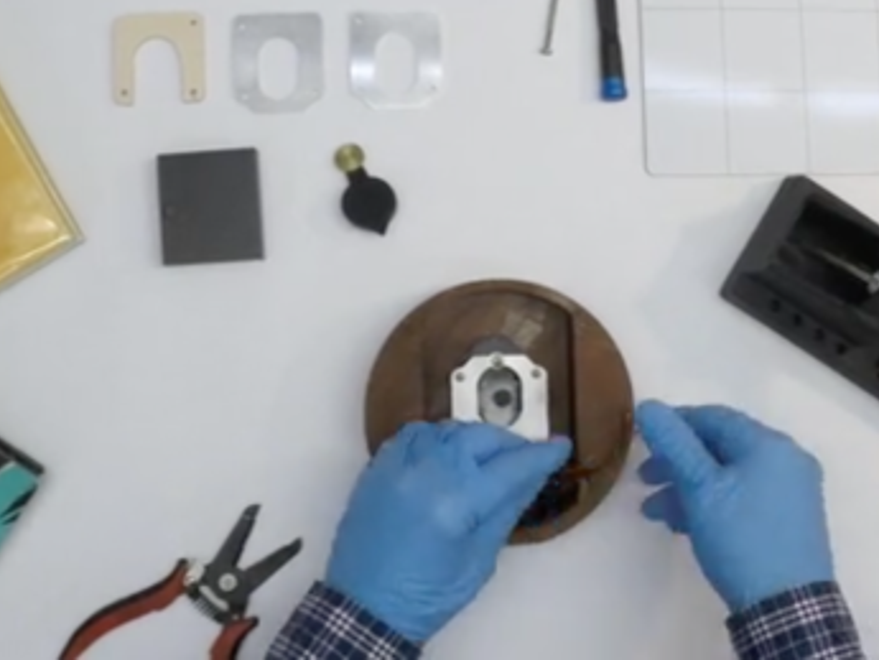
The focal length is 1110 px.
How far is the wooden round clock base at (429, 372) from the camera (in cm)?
88.1
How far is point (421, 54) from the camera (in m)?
0.934
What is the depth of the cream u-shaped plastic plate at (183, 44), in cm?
93.1
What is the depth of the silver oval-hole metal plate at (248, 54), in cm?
93.3
